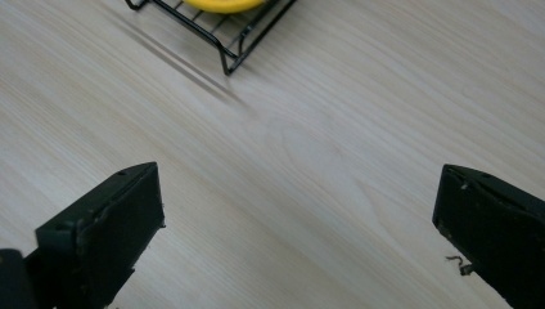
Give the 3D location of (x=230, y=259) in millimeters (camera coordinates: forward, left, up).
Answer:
(200, 30, -75)

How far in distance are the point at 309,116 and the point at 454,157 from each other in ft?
0.40

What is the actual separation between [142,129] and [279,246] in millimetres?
141

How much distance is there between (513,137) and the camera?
234 mm

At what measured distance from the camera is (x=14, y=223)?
0.20 m

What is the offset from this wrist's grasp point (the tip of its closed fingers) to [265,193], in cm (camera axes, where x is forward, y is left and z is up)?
(10.1, 1.4, -2.4)

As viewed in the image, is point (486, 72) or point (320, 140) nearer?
point (320, 140)

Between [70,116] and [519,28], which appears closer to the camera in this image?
[70,116]

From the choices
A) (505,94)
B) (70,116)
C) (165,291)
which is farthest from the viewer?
(505,94)

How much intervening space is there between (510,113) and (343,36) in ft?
0.52

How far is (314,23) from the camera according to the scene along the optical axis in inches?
10.02

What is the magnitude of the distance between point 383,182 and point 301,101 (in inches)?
3.65

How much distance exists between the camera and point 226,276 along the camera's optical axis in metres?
0.20

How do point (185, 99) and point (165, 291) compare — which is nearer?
point (165, 291)

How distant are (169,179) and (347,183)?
13.7cm

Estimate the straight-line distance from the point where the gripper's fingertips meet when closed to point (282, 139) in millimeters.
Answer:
114

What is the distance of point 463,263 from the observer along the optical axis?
0.21 m

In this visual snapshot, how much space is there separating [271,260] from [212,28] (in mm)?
201

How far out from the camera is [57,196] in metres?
0.21

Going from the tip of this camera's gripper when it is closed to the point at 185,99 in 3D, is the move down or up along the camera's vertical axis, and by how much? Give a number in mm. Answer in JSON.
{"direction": "up", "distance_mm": 51}

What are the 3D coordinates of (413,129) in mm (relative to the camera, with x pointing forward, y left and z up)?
(232, -117, 21)

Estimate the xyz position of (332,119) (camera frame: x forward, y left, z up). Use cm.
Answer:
(23.1, -5.0, 2.9)

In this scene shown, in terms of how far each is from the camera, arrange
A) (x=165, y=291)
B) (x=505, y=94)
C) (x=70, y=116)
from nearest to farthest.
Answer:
1. (x=165, y=291)
2. (x=70, y=116)
3. (x=505, y=94)

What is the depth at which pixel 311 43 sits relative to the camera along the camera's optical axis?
0.817 ft

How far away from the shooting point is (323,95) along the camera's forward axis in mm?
236

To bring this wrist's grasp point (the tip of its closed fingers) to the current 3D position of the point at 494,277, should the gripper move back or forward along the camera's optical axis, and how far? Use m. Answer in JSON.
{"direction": "back", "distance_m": 0.045}

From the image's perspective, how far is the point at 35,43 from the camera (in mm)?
238
